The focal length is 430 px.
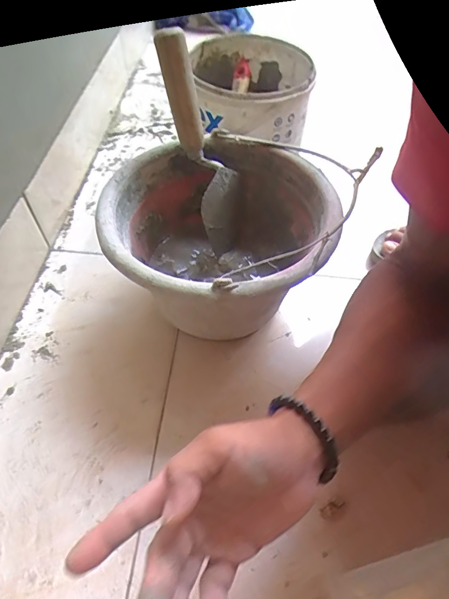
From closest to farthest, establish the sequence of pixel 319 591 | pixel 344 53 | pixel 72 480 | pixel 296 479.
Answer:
pixel 296 479 → pixel 319 591 → pixel 72 480 → pixel 344 53

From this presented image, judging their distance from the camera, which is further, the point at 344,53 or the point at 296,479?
the point at 344,53

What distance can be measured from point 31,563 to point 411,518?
35.9 cm

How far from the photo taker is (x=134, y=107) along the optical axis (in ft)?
2.720

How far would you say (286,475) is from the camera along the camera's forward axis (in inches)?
10.39

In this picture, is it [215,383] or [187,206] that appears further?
[187,206]

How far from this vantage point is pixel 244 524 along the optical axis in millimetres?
269

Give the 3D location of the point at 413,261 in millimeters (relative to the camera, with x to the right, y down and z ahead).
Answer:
(171, -34, 384)

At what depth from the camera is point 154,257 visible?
53.3cm

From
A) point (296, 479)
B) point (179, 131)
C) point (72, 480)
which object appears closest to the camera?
point (296, 479)

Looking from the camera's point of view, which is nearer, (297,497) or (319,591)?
(297,497)

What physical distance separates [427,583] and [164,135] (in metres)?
0.738

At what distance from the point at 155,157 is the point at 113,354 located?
0.771ft

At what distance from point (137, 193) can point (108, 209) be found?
0.062m

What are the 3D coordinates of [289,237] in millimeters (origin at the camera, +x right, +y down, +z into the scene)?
(81, -77, 532)

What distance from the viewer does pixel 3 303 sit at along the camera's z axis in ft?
1.674

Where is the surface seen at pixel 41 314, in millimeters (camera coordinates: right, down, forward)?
(-230, 19, 536)

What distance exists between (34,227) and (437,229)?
47.5 cm

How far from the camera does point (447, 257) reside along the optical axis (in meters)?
0.385

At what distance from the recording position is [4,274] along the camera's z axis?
50.2 centimetres

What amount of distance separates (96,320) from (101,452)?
0.539 feet

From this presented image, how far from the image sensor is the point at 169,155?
509mm

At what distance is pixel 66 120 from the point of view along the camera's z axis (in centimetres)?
61.0
